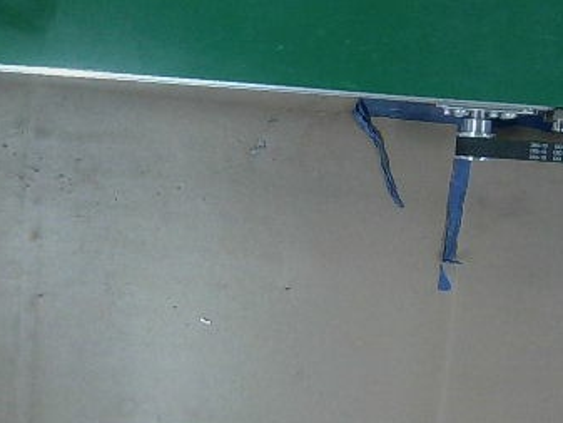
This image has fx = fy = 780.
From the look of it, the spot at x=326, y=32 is 14.8 in from the camera.
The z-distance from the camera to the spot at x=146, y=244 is 18.5 in.
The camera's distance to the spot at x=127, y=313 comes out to 18.7 in.
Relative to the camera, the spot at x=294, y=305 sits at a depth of 18.1 in.
